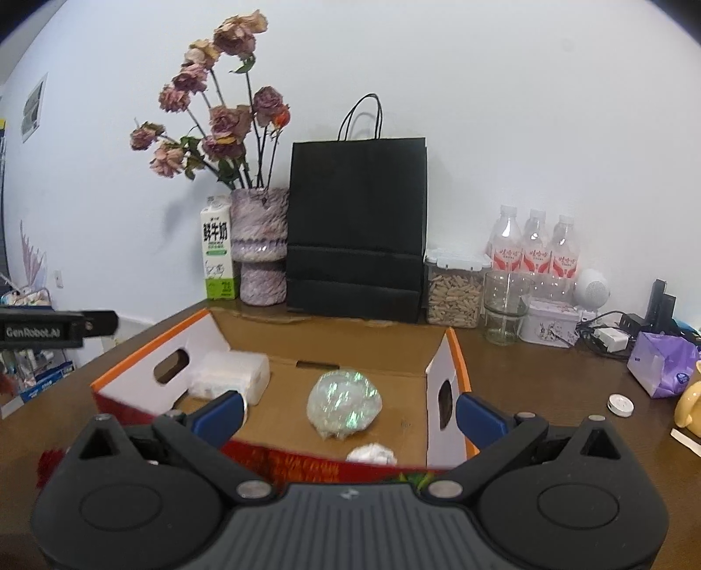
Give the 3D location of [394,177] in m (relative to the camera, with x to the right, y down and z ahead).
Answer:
(0.070, -0.233, 0.511)

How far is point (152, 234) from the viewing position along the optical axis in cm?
83.9

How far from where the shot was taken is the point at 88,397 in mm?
321

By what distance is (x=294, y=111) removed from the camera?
61.5 cm

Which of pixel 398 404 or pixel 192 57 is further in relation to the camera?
pixel 192 57

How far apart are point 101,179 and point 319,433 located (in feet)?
3.888

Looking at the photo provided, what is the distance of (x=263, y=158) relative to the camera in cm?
61.2

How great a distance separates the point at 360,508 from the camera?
51mm

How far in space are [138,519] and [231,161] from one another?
67.5 cm

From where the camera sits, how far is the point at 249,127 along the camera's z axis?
489 millimetres

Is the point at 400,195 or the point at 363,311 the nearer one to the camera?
the point at 400,195

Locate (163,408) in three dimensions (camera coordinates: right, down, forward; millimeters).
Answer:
(-208, 102, 305)

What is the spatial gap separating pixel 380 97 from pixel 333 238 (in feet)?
1.064

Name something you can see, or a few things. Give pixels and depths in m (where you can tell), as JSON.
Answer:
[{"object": "iridescent wrapped ball", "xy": [345, 404], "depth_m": 0.276}, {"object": "crumpled white wad", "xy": [373, 454]}]

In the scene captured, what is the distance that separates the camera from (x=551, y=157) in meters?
0.504

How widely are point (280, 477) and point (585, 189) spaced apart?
2.334 ft

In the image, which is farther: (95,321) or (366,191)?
(366,191)

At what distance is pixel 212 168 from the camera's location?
573mm
